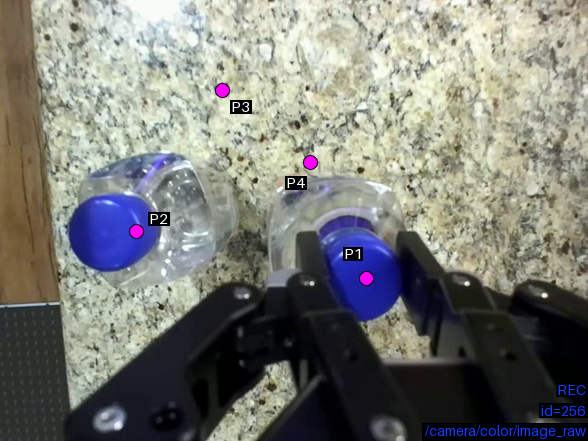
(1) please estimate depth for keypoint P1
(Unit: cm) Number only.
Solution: 15.6
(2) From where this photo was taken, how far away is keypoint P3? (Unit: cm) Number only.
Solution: 34.0
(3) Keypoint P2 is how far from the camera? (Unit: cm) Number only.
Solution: 17.2
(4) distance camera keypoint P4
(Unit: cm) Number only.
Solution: 34.6
